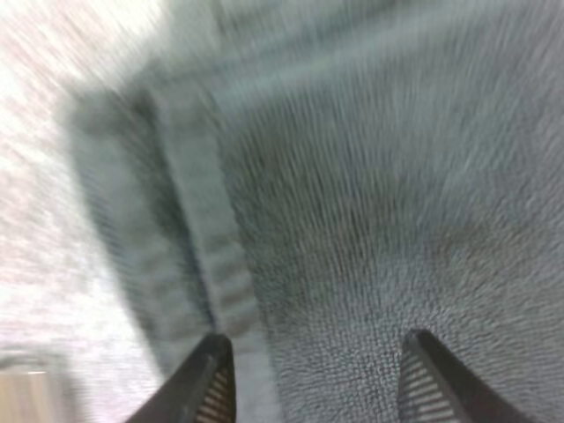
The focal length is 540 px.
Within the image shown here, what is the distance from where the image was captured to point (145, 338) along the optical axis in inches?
8.18

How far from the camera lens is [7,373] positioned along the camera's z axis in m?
0.214

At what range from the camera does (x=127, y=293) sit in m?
0.204

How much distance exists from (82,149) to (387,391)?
0.443ft

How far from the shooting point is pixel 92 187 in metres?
0.194

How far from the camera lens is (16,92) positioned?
7.36 inches

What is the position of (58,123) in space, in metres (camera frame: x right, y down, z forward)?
(-0.082, -0.034, 0.189)

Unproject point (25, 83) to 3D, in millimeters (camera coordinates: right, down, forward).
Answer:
(-92, -47, 186)

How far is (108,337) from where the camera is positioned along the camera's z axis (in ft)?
0.691

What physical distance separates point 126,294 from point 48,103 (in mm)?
74

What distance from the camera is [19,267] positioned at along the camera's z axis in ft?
0.675

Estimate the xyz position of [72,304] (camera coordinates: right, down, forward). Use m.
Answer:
(-0.085, 0.032, 0.209)

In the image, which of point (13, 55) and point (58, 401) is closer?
point (13, 55)

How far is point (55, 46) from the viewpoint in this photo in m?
0.182

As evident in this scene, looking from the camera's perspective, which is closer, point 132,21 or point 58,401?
point 132,21

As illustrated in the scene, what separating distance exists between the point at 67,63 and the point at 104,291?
0.083 m

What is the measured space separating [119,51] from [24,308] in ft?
0.349

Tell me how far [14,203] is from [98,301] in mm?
47

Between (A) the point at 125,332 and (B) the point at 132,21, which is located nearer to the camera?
(B) the point at 132,21

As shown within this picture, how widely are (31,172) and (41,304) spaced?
0.052m

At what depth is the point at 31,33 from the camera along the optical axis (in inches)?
7.12
